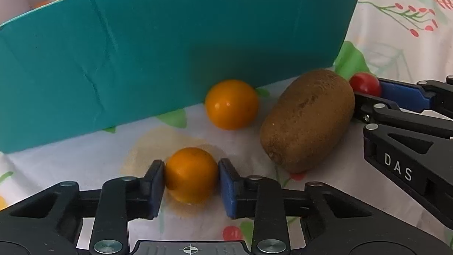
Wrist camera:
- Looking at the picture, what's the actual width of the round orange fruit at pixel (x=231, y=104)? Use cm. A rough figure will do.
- I'd say 3 cm.
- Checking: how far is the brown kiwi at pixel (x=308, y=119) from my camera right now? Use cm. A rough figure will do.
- Close to 15 cm.
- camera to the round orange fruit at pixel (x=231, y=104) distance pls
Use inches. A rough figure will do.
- It's about 7 in away.
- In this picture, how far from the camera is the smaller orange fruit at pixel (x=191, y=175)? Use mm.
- 131 mm.
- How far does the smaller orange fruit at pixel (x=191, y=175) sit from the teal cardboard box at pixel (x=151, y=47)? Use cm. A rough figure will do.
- Roughly 7 cm.
